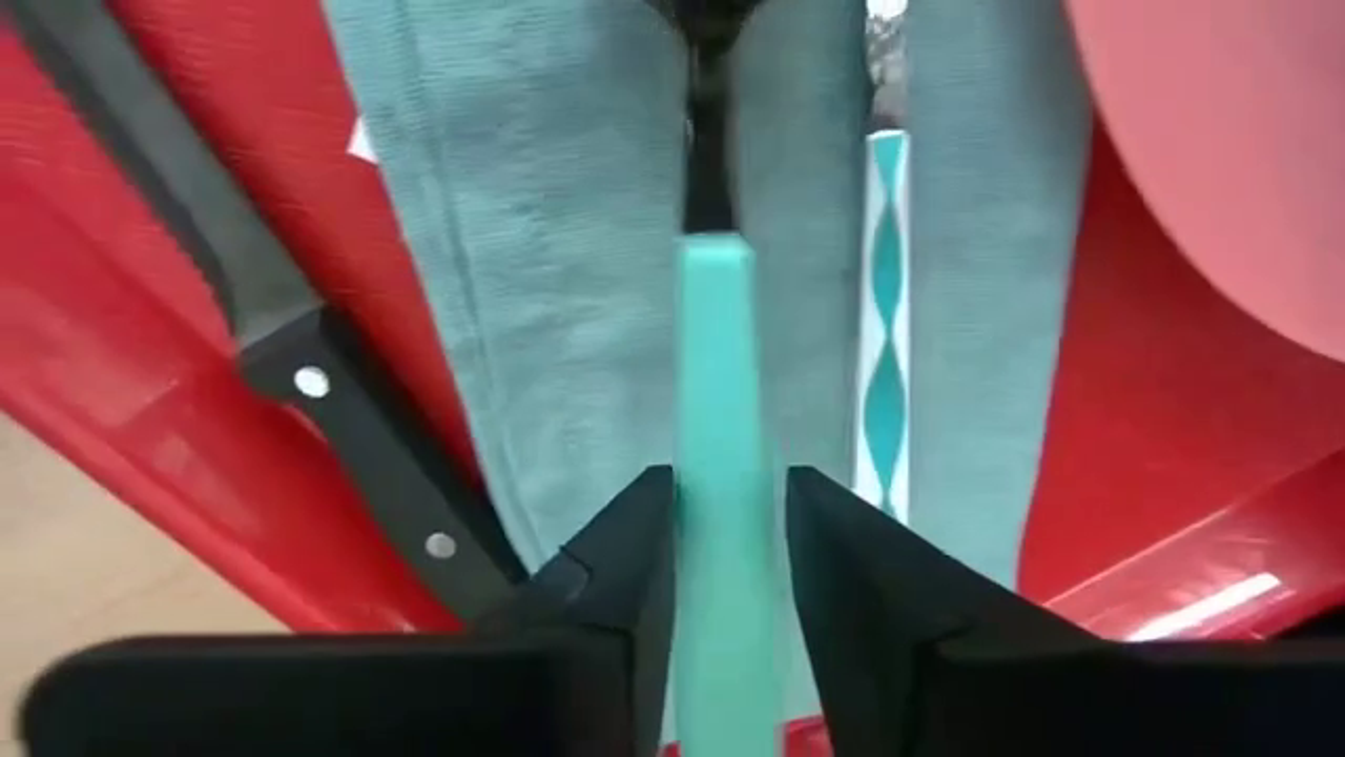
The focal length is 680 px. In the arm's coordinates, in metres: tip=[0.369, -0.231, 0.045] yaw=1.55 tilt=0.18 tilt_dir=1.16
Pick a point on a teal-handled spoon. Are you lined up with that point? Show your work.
Teal-handled spoon: pixel (715, 421)
Spot straight below the gripper: (740, 502)
Offset right in the image: about -0.005 m
Offset up in the image: about 0.018 m
Image right, in the arm's axes = (cos(yaw), sin(yaw)) = (cos(1.55), sin(1.55)) = (0.021, 1.000)
Image up, in the arm's axes = (-sin(yaw), cos(yaw)) = (-1.000, 0.021)
Move = offset right * image right + offset up * image up = -0.005 * (0.021, 1.000) + 0.018 * (-1.000, 0.021) = (-0.018, -0.005) m
New position = tip + move = (0.369, -0.231) + (-0.018, -0.005) = (0.351, -0.236) m
Length of the move = sqrt((-0.018)^2 + (-0.005)^2) = 0.019 m
Lined up (within 0.02 m)? 0.019 < 0.02, so yes
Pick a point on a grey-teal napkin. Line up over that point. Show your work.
Grey-teal napkin: pixel (545, 251)
Spot straight below the gripper: (740, 502)
Offset right in the image: about -0.028 m
Offset up in the image: about 0.035 m
Image right, in the arm's axes = (cos(yaw), sin(yaw)) = (cos(1.55), sin(1.55)) = (0.021, 1.000)
Image up, in the arm's axes = (-sin(yaw), cos(yaw)) = (-1.000, 0.021)
Move = offset right * image right + offset up * image up = -0.028 * (0.021, 1.000) + 0.035 * (-1.000, 0.021) = (-0.036, -0.027) m
New position = tip + move = (0.369, -0.231) + (-0.036, -0.027) = (0.333, -0.258) m
Length of the move = sqrt((-0.036)^2 + (-0.027)^2) = 0.045 m
Lined up before the move (within 0.02 m)? 0.045 >= 0.02, so no
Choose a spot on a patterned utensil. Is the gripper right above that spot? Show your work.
Patterned utensil: pixel (887, 316)
Spot straight below the gripper: (740, 502)
Offset right in the image: about 0.034 m
Offset up in the image: about 0.023 m
Image right, in the arm's axes = (cos(yaw), sin(yaw)) = (cos(1.55), sin(1.55)) = (0.021, 1.000)
Image up, in the arm's axes = (-sin(yaw), cos(yaw)) = (-1.000, 0.021)
Move = offset right * image right + offset up * image up = 0.034 * (0.021, 1.000) + 0.023 * (-1.000, 0.021) = (-0.022, 0.034) m
New position = tip + move = (0.369, -0.231) + (-0.022, 0.034) = (0.347, -0.197) m
Length of the move = sqrt((-0.022)^2 + 0.034^2) = 0.040 m
Lined up (within 0.02 m)? 0.040 >= 0.02, so no
